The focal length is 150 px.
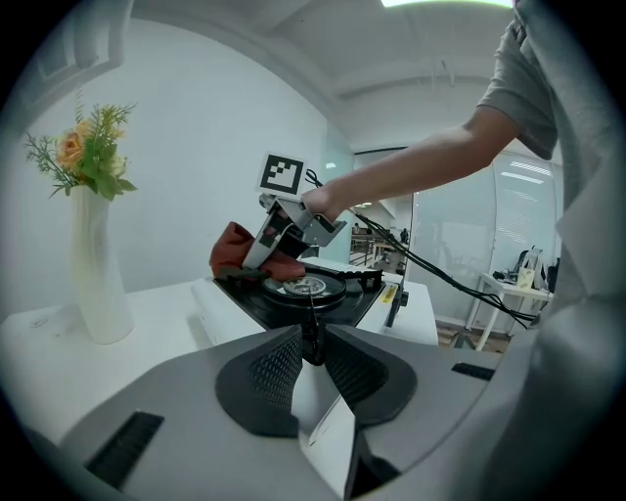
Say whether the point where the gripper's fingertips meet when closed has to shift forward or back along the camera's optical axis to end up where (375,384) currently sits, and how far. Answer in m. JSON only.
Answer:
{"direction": "back", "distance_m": 0.057}

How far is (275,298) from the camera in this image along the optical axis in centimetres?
17.0

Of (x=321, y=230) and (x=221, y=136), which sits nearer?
(x=321, y=230)

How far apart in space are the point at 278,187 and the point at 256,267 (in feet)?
0.406

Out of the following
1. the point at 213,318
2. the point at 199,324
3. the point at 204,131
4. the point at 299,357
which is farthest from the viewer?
the point at 204,131

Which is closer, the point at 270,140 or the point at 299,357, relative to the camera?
the point at 299,357

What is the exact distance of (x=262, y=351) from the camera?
0.212 feet

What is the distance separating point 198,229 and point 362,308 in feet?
3.030

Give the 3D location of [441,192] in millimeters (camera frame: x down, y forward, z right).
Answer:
(-758, 1428, 1619)

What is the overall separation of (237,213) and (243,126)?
62.5cm

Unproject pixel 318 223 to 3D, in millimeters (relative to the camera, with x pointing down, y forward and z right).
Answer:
(-44, 222, 9)

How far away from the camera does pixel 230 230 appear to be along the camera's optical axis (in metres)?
0.213

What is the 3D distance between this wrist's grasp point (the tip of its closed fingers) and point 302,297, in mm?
59

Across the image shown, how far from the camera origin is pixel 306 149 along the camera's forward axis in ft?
4.289

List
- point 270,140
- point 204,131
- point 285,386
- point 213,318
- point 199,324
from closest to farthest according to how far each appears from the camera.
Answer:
1. point 285,386
2. point 213,318
3. point 199,324
4. point 204,131
5. point 270,140

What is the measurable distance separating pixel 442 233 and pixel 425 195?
1.732 feet

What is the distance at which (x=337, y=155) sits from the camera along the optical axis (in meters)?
1.771

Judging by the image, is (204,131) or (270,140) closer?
(204,131)

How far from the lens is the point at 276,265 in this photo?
9.15 inches

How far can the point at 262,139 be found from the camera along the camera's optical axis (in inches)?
36.24

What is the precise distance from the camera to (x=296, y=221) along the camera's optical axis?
20.0cm

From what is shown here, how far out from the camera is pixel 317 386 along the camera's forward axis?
86 mm

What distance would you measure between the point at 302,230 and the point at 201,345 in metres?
0.238

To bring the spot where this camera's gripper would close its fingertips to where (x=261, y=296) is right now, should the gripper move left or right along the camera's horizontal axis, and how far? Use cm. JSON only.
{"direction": "left", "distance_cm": 7.3}

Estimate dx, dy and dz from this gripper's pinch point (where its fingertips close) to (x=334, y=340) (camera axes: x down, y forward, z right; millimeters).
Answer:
(6, -19, 6)

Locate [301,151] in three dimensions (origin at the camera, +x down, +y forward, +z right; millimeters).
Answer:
(-982, 1261, -105)

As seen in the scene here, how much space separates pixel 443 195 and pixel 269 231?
2198mm
